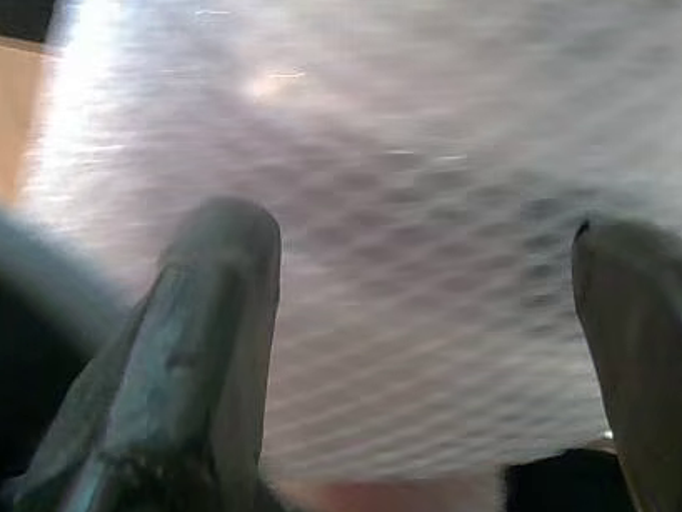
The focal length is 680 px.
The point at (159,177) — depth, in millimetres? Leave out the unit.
149
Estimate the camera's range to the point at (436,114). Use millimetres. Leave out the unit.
120
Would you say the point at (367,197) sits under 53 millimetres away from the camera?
No.
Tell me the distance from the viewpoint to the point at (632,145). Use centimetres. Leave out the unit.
12.4
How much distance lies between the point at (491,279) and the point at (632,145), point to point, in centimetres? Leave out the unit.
4.0
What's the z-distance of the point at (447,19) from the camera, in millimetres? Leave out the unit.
111
